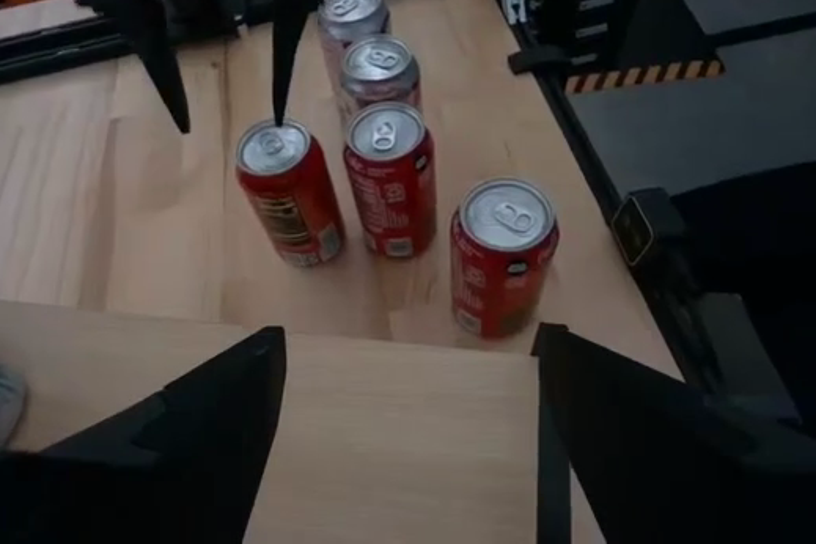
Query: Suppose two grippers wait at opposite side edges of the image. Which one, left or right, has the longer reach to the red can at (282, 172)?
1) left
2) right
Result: 2)
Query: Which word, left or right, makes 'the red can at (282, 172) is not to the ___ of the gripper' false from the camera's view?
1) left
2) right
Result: 1)
